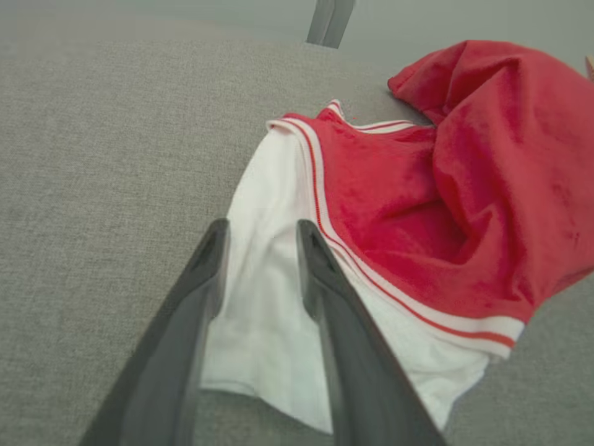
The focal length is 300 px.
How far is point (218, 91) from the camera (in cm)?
24.6
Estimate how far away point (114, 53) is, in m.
0.26
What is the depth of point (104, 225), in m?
0.15
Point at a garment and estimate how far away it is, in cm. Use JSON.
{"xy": [473, 209], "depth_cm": 14.9}
